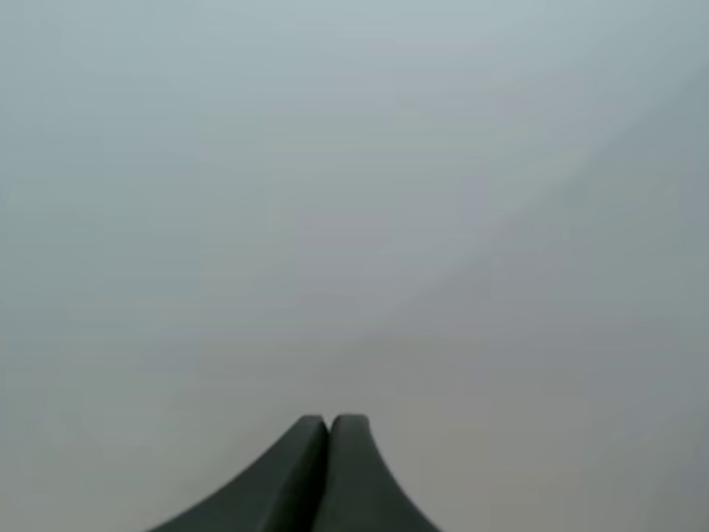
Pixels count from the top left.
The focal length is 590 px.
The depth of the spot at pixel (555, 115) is 46.2 cm.
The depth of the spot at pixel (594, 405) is 49.5 cm.
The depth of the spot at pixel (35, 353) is 56.3 cm.
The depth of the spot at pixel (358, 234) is 49.9 cm.
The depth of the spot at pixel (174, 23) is 48.6 cm.
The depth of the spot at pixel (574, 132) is 46.2 cm.
